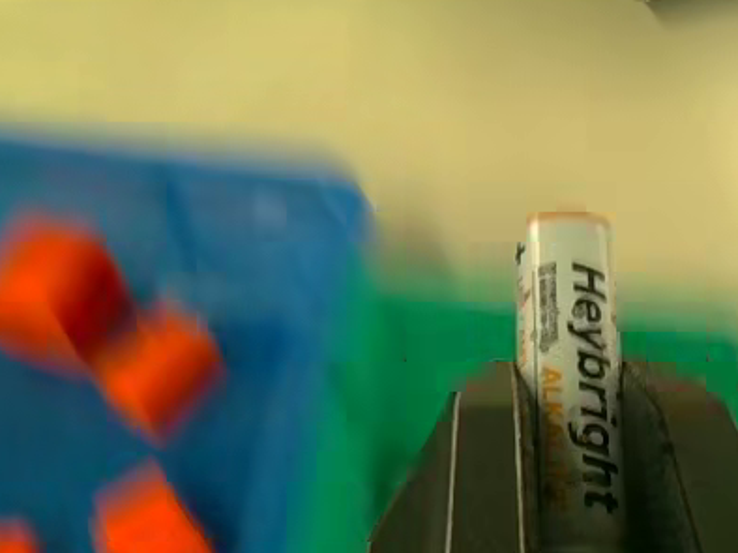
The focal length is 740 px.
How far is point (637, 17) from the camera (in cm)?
37.1
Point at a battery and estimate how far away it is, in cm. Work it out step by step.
Location: (572, 375)
Edges: (533, 394), (619, 391)
Apparent size = sqrt((619 - 533)^2 + (394 - 391)^2) = 86 px
Real size: about 1.0 cm
Distance from the camera = focal length * real size / apparent size = 740 * 1.0 / 86 = 8.6 cm
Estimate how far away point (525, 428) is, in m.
0.077
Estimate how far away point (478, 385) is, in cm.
8.6
